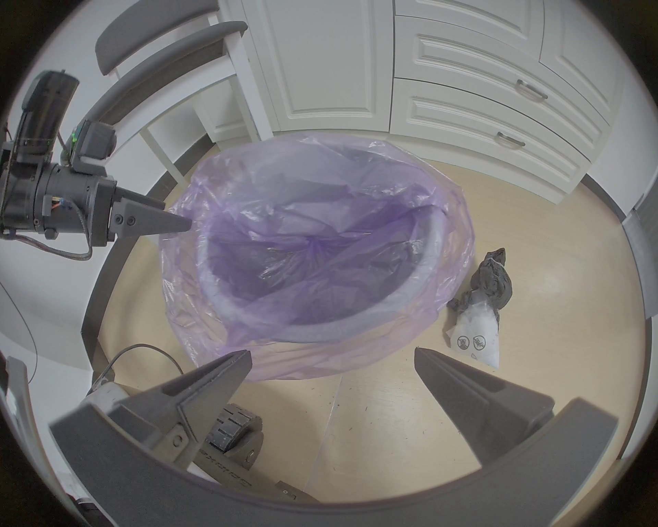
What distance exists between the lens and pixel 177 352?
0.323 meters

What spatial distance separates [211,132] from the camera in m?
0.607

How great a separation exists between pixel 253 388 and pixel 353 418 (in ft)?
0.637

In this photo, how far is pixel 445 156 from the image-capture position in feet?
1.621

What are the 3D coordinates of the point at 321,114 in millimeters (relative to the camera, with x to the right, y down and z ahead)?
(-23, -501, 488)

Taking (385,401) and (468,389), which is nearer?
(468,389)

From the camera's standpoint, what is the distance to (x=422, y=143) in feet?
1.589

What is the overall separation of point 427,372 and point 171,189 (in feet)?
3.753

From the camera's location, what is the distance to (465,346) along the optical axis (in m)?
0.238

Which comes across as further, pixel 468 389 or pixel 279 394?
pixel 279 394

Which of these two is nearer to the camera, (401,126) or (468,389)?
(468,389)

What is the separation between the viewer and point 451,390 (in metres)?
0.055

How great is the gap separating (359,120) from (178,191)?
0.861m

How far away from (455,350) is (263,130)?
0.539 metres

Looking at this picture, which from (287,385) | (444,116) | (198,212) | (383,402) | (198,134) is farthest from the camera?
(198,134)

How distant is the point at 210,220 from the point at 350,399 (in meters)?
0.337

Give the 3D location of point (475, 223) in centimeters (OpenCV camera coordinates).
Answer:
(39.8, -10.8, 39.3)

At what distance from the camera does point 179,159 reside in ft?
2.219

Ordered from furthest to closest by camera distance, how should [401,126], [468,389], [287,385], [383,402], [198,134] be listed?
[198,134], [401,126], [287,385], [383,402], [468,389]

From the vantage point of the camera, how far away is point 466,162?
0.474 m

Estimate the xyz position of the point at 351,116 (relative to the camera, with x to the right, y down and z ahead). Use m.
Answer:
(0.073, -0.476, 0.471)

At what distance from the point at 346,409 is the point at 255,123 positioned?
534 mm

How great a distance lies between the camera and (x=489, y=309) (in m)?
0.236
